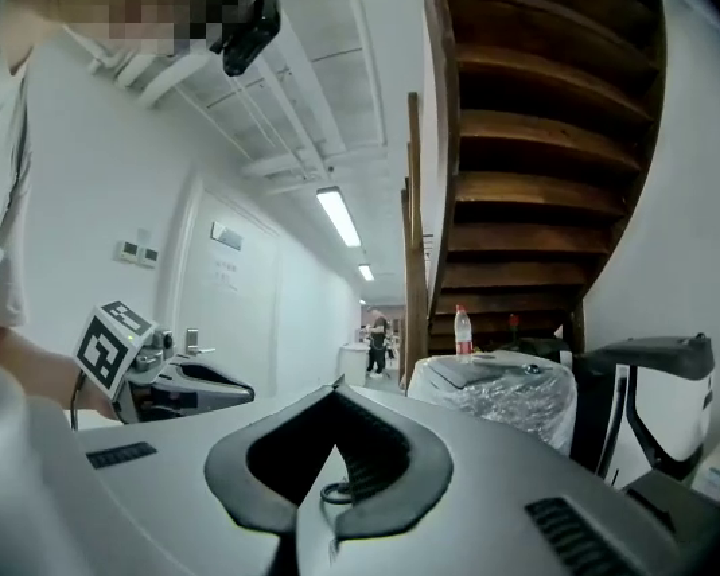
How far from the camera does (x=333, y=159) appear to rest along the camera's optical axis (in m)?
1.231

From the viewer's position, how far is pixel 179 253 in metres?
0.837

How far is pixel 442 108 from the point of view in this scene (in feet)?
1.991

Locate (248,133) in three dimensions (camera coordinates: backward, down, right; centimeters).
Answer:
(-108.3, -107.9, -75.9)

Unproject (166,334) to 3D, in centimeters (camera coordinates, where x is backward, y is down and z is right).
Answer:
(-17.1, 5.5, -21.9)

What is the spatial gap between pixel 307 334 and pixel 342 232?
4.260 feet

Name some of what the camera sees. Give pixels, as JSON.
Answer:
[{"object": "wooden staircase", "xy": [532, 125]}]

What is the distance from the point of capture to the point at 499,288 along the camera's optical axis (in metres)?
1.274

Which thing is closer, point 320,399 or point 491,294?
point 320,399

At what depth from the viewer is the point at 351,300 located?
4379mm

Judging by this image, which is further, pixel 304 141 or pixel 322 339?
pixel 322 339

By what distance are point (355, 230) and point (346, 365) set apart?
246.1 cm

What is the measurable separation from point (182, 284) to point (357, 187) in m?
1.711

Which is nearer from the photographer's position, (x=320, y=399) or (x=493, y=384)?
(x=320, y=399)

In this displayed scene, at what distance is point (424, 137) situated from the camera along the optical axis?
97.3 cm

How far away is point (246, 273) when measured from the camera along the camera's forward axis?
1404mm

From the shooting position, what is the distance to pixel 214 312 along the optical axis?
3.606ft

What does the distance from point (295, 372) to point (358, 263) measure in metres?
2.532
